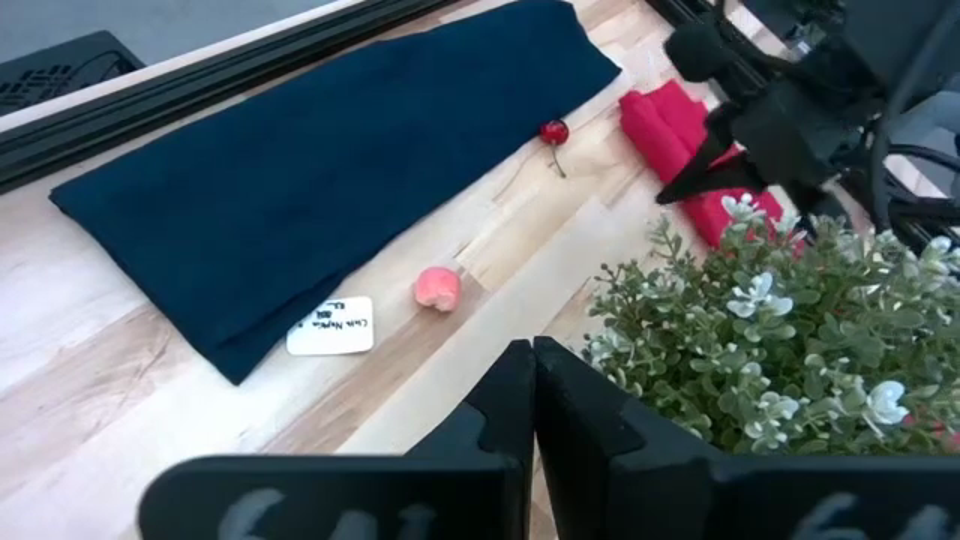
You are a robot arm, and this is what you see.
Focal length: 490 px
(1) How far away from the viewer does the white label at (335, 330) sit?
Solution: 294 mm
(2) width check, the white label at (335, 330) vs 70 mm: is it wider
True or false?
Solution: false
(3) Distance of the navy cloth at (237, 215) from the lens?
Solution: 297 mm
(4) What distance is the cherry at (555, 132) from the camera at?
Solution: 427 mm
